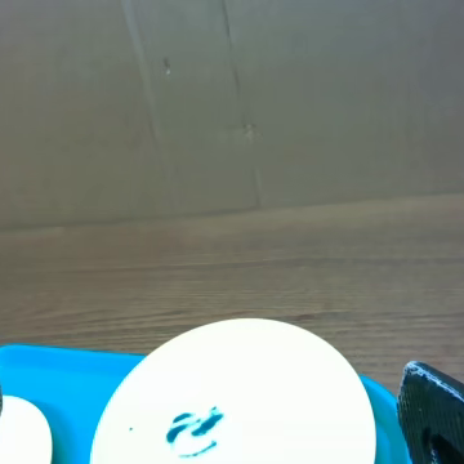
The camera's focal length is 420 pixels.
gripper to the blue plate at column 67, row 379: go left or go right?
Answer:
I'm going with left.
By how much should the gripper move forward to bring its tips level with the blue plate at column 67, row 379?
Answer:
The blue plate at column 67, row 379 is 22.8 centimeters ahead.
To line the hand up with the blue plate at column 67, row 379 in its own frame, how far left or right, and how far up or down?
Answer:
Shift 12.5 centimeters to the left and 22.2 centimeters down.
